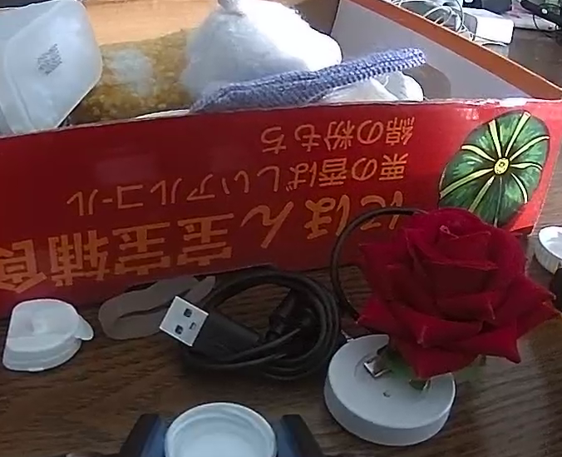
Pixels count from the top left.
Input: How far off is the spot at (451, 181) from whoever took this picture? (Unit: inches) Just the number.
Output: 9.5
Input: Let me know the depth of the spot at (98, 356). (Unit: inches) Just the number.
Output: 7.6
Input: What distance is the spot at (514, 85) from the camera at? (Unit: inches) Just the number.
Output: 10.9
Input: What distance is the spot at (132, 139) from the camera at? (Unit: inches) Just the number.
Output: 7.2
Input: How far off is the spot at (488, 381) from whoever took this picture? (Unit: inches) Just the number.
Output: 7.8
